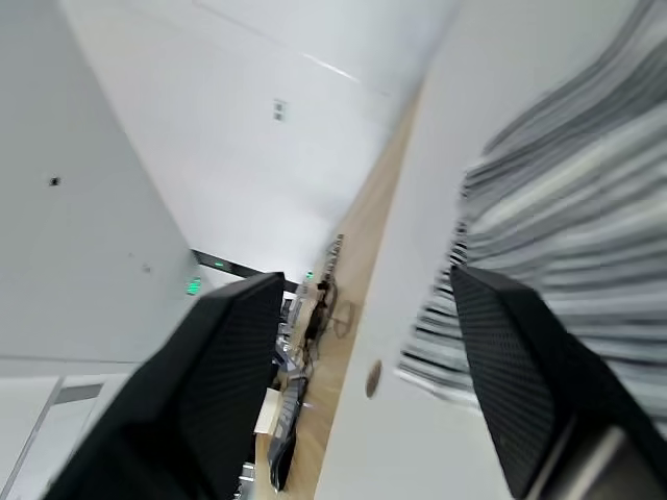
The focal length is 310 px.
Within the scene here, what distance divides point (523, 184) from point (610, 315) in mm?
124

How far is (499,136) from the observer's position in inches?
11.58

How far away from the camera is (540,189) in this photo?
0.701 ft

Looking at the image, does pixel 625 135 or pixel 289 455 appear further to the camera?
pixel 289 455

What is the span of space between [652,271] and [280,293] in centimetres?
15.2

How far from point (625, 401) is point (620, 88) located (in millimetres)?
218

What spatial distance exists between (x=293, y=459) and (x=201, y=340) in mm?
724

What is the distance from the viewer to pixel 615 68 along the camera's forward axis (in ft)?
0.63

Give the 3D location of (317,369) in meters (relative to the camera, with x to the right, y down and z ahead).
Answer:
(-0.062, 0.231, 0.699)

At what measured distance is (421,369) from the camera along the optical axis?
264 millimetres

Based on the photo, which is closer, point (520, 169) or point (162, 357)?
point (162, 357)

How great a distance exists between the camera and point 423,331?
28.2 cm

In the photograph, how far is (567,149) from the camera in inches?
8.07

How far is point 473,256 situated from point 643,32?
16.9 centimetres

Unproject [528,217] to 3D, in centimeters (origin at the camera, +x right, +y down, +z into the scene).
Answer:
(12.4, -3.3, 21.5)

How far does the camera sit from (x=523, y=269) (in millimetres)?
201

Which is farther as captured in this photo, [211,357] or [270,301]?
[270,301]

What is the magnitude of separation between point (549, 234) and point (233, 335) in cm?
19.5

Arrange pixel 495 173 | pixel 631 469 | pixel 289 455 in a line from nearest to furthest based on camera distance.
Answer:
1. pixel 631 469
2. pixel 495 173
3. pixel 289 455

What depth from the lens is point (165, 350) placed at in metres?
0.06

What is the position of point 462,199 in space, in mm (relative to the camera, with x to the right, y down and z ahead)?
(115, -65, 313)

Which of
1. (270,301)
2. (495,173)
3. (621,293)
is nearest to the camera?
(270,301)

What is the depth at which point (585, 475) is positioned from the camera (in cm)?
5.2
